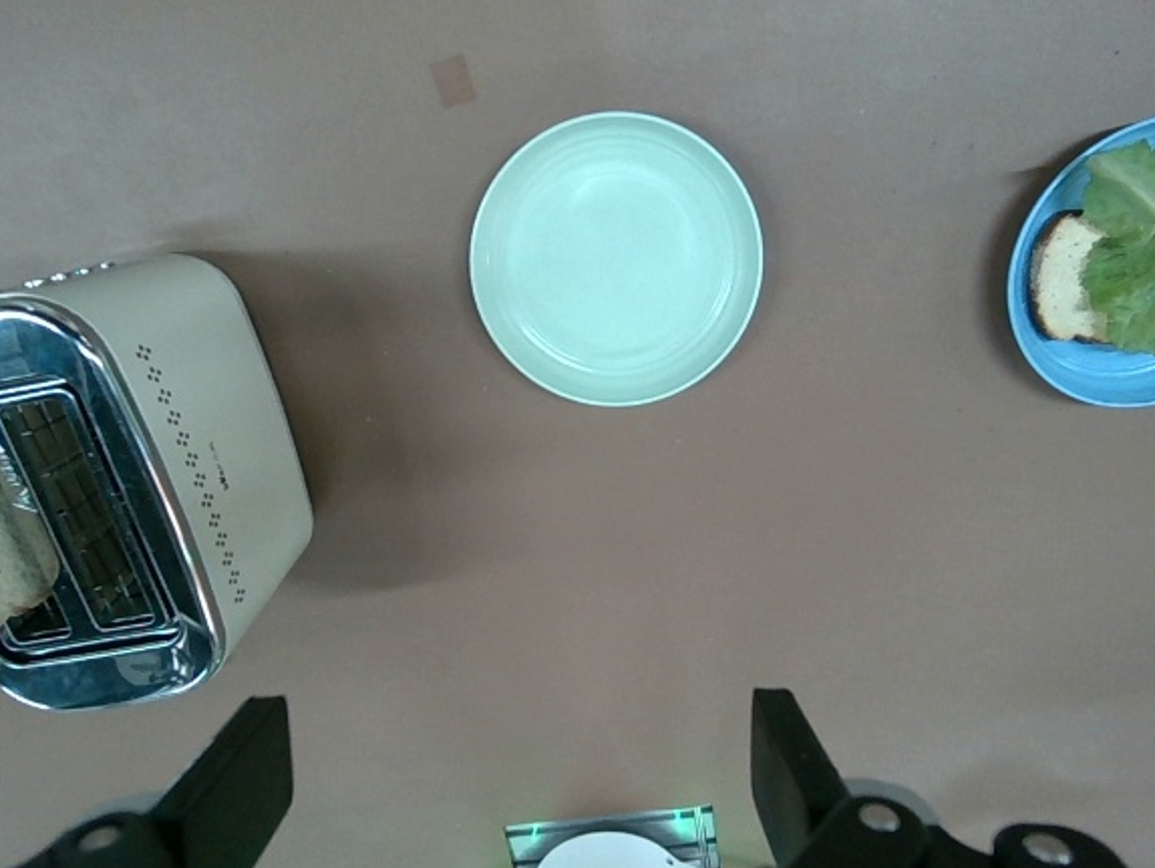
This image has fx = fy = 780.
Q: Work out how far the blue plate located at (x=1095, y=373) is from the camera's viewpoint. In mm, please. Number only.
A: 560
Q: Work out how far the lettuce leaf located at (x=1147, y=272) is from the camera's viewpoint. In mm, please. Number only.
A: 508
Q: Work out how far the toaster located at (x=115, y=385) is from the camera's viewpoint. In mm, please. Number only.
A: 404
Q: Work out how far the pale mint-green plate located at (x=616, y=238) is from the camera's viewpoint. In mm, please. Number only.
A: 540
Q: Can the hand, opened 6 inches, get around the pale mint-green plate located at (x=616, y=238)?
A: no
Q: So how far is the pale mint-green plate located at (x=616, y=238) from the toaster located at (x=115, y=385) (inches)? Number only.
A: 12.6
